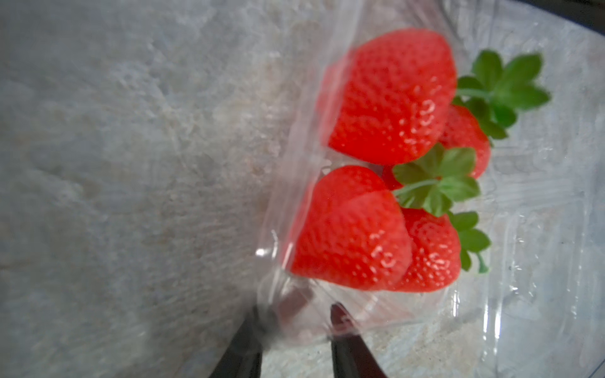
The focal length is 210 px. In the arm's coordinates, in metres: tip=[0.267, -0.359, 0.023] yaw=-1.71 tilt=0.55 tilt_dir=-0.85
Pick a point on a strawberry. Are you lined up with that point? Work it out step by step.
Strawberry: at (400, 87)
Where the gripper would land: (290, 301)
Offset right in the picture ≈ 0.025 m
Offset up in the picture ≈ 0.084 m
Picture right, in the arm's axes = (cos(yaw), sin(yaw)) = (cos(-1.71), sin(-1.71)) = (-0.139, -0.990)
Picture up, in the arm's axes = (-sin(yaw), cos(yaw)) = (0.990, -0.139)
Move = offset right * picture right + offset up * picture up = 0.025 * (-0.139, -0.990) + 0.084 * (0.990, -0.139) = (0.080, -0.036) m
New position = tip + move = (0.267, -0.359) + (0.080, -0.036) = (0.347, -0.395) m
Distance to move = sqrt(0.080^2 + (-0.036)^2) = 0.088 m
Lined up (within 0.02 m)? 0.088 >= 0.02, so no
